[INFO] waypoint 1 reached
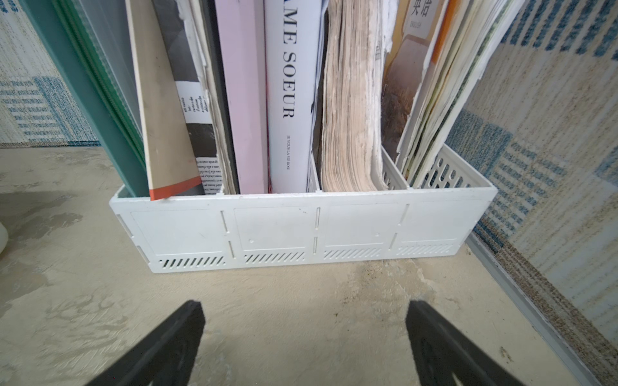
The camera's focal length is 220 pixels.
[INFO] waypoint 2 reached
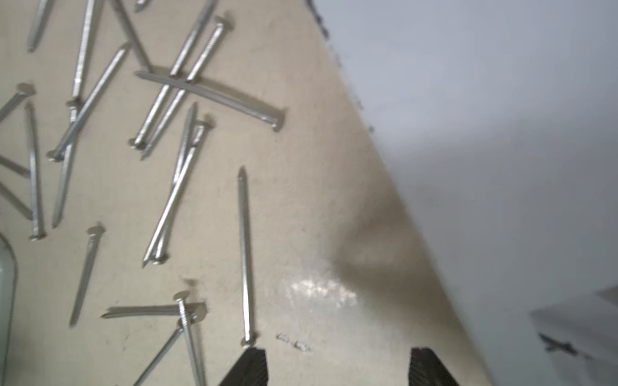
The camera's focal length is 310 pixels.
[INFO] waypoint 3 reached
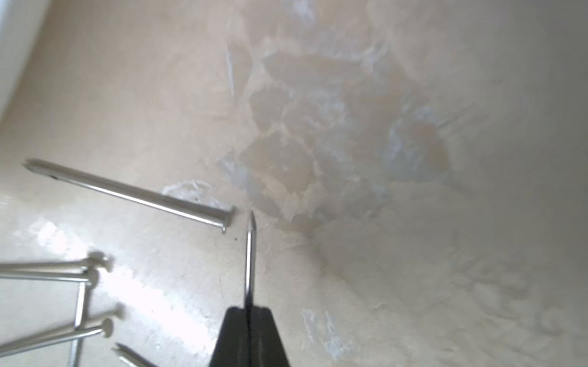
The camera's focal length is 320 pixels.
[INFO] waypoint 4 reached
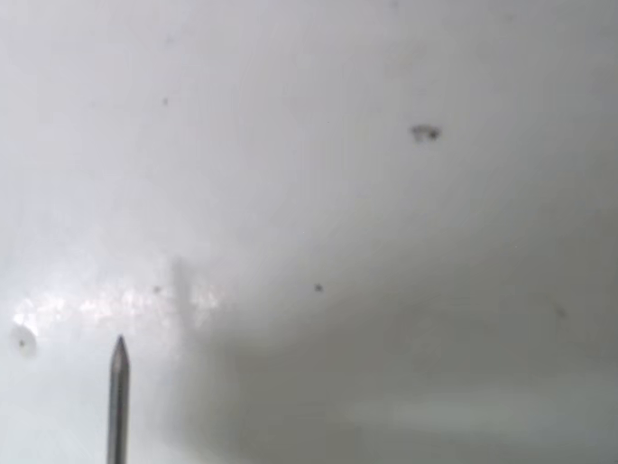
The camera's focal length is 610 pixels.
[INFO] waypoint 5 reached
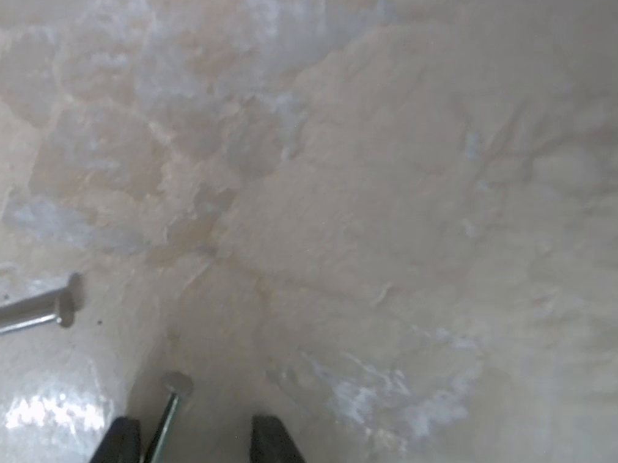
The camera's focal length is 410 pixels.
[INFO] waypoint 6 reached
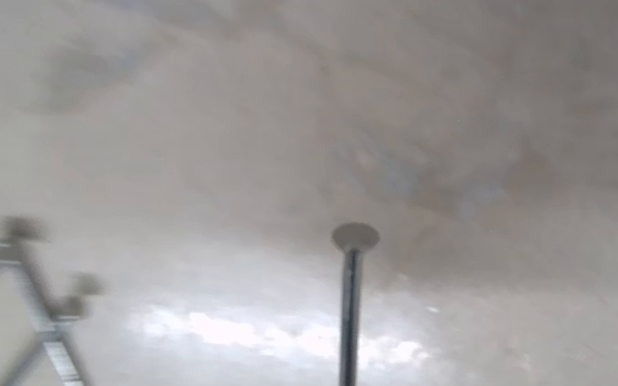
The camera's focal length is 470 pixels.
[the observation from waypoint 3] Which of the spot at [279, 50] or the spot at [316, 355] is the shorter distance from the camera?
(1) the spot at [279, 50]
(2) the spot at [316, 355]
1

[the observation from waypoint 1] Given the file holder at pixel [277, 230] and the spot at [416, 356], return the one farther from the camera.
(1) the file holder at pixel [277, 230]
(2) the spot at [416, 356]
1

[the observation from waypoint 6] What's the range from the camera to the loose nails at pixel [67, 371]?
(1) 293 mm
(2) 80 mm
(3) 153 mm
3

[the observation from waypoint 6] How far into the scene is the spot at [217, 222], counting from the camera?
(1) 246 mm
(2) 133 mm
2

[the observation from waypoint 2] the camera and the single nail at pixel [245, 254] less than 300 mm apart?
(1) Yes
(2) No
1

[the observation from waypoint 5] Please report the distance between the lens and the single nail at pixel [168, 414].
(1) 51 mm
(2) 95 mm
2

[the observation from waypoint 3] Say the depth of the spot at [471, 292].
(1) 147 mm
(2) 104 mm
1

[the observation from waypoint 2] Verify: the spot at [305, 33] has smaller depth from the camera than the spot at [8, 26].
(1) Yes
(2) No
1

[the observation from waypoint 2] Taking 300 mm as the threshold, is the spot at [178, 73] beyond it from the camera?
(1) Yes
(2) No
2

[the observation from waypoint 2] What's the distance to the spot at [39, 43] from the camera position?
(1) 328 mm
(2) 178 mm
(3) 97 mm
2

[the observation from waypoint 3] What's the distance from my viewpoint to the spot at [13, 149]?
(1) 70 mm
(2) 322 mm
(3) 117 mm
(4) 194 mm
3

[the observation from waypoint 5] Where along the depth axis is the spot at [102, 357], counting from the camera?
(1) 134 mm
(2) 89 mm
2

